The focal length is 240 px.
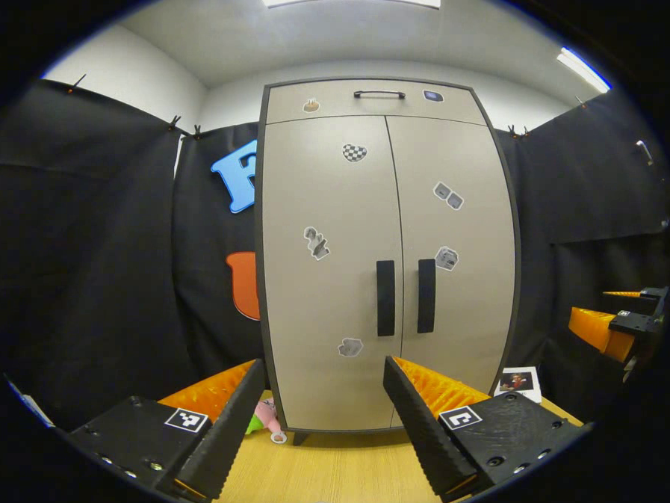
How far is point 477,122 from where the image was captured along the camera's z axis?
14.88 inches

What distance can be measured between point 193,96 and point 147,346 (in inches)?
64.45

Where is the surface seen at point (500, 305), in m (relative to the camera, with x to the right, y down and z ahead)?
(0.317, 0.112, 0.365)

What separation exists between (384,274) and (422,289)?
73 mm

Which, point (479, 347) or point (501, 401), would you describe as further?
point (479, 347)

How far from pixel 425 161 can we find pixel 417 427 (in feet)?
1.478

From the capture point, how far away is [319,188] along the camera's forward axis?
1.337 ft

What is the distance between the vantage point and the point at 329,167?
0.408 m

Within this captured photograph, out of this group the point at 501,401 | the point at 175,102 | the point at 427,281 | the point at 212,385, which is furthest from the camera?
the point at 175,102

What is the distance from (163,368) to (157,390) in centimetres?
11.2

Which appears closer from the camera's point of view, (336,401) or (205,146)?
(336,401)

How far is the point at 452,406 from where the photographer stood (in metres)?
0.075

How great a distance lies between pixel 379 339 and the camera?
402 millimetres

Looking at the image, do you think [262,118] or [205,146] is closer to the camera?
[262,118]

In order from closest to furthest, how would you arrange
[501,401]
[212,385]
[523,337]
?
[501,401] < [212,385] < [523,337]

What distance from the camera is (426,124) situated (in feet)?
1.311

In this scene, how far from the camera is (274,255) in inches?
16.08

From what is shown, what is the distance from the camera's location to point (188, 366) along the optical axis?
29.64 inches

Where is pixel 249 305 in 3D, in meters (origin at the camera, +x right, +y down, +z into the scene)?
(-0.331, 0.236, 0.866)

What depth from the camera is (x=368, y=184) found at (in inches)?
15.91

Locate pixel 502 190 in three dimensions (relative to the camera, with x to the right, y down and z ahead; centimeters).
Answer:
(32.8, -13.9, 37.1)

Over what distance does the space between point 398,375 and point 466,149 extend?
1.552 ft

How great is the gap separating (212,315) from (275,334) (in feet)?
1.969
